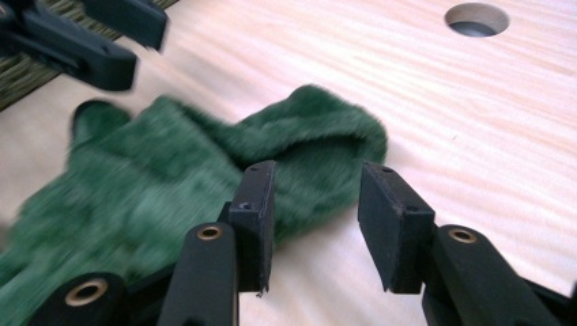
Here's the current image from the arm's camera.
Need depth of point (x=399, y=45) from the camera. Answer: 24.9 centimeters
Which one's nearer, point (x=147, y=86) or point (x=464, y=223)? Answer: point (x=464, y=223)
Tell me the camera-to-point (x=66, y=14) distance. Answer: 27.1 centimeters
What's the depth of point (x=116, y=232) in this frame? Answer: 14.8 centimeters
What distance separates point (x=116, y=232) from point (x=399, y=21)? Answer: 27.5 centimeters
